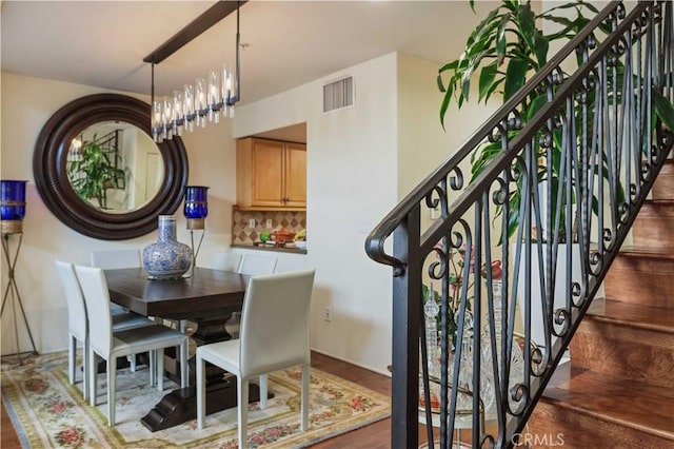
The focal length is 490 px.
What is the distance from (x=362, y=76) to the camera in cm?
402

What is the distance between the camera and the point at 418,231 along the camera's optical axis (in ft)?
3.47

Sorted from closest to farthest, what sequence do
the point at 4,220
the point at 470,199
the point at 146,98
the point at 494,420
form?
the point at 470,199, the point at 494,420, the point at 4,220, the point at 146,98

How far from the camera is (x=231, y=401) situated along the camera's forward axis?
10.4 feet

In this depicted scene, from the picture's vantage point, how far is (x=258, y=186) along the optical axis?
5.71m

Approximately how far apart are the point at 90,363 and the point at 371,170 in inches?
97.5

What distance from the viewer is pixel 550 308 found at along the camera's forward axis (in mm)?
1388

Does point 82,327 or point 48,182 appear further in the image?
point 48,182

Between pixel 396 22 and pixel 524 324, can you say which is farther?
pixel 396 22

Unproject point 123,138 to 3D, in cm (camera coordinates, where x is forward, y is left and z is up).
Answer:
(499, 219, 88)

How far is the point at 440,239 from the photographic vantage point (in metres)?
1.11

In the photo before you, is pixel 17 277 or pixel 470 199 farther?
pixel 17 277

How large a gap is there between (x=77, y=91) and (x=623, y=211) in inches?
190

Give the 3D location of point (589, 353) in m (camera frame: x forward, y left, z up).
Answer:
(1.59, -0.83, -0.42)

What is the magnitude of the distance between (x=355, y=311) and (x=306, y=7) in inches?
93.7

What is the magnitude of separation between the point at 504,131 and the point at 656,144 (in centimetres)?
115

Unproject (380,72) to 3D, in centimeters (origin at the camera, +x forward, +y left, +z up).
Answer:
(387, -35, 121)

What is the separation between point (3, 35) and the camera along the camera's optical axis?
135 inches

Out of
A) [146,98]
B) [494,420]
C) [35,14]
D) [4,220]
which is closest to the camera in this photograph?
[494,420]

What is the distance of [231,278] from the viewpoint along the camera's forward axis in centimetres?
361

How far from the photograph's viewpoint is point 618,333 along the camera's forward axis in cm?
153

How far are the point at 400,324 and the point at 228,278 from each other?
8.96 ft

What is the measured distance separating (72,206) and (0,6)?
6.95 ft
